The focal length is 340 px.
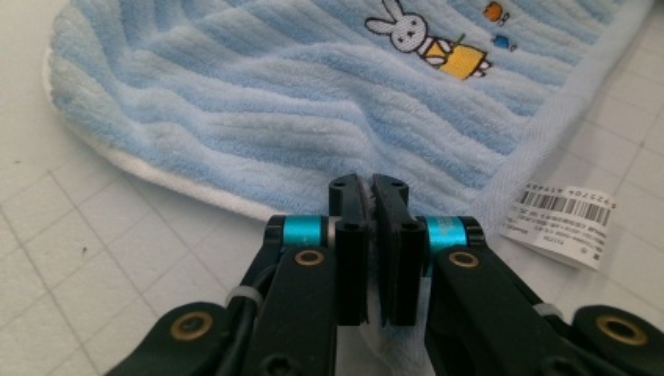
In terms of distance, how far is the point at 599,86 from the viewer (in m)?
0.142

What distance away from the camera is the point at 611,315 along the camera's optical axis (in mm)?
57

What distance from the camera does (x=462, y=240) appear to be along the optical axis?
3.08 inches

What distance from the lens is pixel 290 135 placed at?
0.113 meters

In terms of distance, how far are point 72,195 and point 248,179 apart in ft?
0.245

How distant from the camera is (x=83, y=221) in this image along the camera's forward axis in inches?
4.75

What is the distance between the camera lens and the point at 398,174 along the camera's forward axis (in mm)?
110

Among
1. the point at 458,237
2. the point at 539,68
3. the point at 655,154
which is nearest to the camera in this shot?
the point at 458,237

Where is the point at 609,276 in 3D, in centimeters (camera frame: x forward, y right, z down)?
(9.9, 8.2, 2.6)

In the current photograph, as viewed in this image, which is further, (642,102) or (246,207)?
(642,102)

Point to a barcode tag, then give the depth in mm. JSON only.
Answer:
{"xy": [566, 224], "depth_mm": 106}

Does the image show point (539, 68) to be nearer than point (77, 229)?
No

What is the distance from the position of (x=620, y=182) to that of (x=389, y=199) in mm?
90

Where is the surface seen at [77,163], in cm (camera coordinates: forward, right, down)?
(13.5, -10.2, -0.9)

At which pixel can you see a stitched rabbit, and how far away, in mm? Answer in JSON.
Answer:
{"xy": [423, 38], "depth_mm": 159}

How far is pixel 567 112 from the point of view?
0.133 metres

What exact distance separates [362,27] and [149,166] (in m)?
0.115

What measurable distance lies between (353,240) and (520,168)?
6.6 centimetres

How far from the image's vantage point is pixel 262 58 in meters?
0.153
